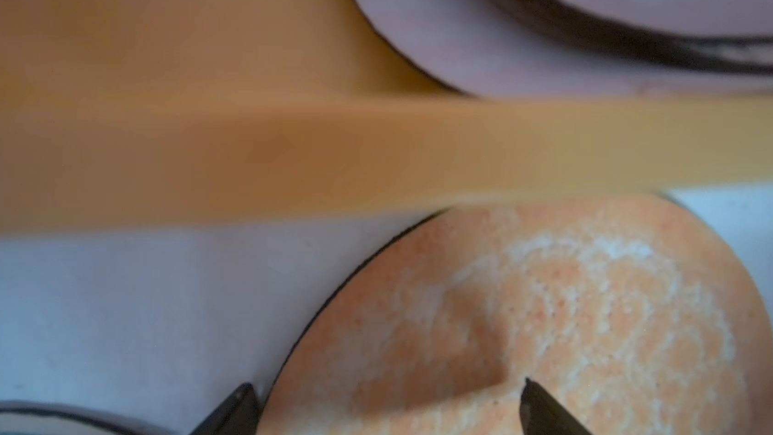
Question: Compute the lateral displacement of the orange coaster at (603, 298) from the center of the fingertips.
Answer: Right by 0.078 m

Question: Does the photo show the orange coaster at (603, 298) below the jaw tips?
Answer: No

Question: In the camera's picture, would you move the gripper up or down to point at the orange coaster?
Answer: Up

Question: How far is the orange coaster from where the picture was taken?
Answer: About 0.110 m

